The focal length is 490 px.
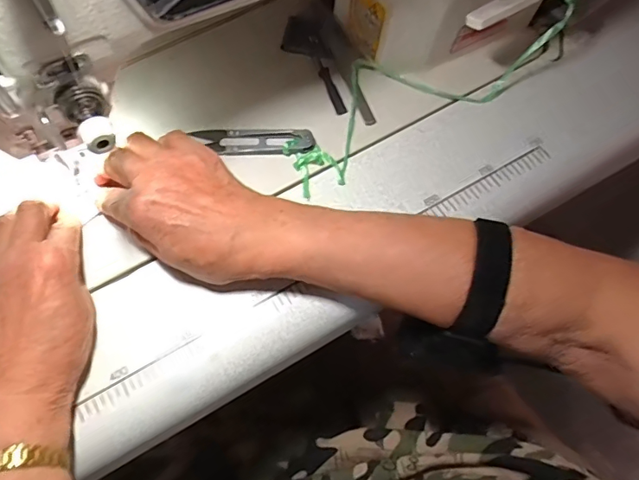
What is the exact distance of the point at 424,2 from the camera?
0.347 meters

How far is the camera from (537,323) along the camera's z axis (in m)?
0.298

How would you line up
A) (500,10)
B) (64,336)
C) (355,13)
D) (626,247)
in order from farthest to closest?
(626,247) → (355,13) → (500,10) → (64,336)

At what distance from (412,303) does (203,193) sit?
5.83 inches

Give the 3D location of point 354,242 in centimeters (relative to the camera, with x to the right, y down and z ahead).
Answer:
(2.0, 0.1, 30.1)

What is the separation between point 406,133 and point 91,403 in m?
0.295

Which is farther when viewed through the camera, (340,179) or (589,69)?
(589,69)

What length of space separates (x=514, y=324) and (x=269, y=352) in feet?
0.499

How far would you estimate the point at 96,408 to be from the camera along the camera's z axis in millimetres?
296

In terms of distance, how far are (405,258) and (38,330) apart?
21.7cm

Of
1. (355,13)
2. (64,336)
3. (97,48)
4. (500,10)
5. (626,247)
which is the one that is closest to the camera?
(97,48)

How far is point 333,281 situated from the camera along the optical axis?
31.2 centimetres

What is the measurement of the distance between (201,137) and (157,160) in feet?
0.247

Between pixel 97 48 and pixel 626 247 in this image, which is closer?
pixel 97 48

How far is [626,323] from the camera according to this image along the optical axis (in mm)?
279

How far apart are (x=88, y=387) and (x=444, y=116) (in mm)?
326

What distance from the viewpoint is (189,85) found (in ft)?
1.363

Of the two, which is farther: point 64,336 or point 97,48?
point 64,336

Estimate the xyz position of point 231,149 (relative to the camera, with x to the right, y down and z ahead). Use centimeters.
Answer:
(-6.9, -7.0, 37.4)

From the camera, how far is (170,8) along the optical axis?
0.745 feet

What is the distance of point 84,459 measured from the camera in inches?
11.33

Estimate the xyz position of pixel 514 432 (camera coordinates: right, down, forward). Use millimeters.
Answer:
(175, 176, 473)

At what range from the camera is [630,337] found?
0.278 m
